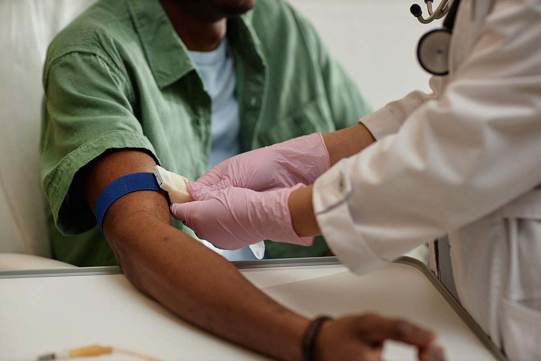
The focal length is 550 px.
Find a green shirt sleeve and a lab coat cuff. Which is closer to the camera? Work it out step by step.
Green shirt sleeve: pixel (83, 129), depth ≈ 76.2 cm
Lab coat cuff: pixel (347, 240), depth ≈ 56.5 cm
Depths: 56.5 < 76.2
Closer: lab coat cuff
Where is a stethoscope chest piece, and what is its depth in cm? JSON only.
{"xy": [435, 51], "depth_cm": 61.9}
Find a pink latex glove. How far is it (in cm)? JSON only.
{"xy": [239, 216], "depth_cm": 64.4}
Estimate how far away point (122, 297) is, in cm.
64.5
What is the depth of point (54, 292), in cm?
65.5
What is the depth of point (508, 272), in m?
0.561
